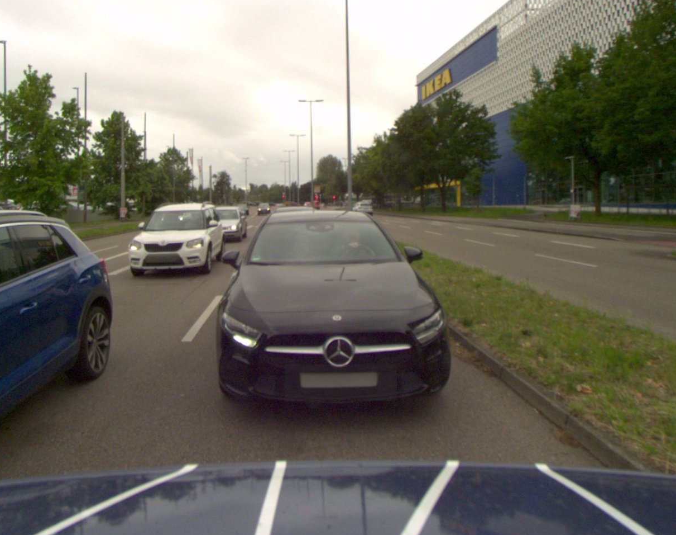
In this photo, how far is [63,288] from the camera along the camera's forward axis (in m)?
4.06

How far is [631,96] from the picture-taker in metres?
31.3

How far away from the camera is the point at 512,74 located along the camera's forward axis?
79536mm

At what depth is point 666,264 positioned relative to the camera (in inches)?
605

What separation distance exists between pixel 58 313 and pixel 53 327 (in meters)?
0.13

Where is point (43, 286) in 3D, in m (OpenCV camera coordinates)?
(-2.28, 0.15, 3.71)

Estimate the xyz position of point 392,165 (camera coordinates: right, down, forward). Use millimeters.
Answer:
(7135, -14654, 72348)

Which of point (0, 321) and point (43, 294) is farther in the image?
point (43, 294)

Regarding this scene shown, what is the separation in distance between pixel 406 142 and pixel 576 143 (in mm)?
26516

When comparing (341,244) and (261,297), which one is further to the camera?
(341,244)

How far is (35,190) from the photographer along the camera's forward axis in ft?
103

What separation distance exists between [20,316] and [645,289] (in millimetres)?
10407

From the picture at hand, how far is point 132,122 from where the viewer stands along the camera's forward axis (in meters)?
44.7

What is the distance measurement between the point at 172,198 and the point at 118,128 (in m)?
16.4

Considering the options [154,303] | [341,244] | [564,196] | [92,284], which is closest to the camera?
[92,284]

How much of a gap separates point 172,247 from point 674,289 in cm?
972

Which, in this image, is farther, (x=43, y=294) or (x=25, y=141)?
(x=25, y=141)

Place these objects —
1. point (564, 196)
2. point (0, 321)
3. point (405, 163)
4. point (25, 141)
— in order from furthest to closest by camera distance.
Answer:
point (405, 163) > point (564, 196) > point (25, 141) > point (0, 321)

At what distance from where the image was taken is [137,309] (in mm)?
8123

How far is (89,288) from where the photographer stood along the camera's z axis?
4.46 metres

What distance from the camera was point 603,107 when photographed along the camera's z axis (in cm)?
3271

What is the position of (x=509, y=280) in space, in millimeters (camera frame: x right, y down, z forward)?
(3380, 199, 10902)

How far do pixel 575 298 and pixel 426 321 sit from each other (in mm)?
6048
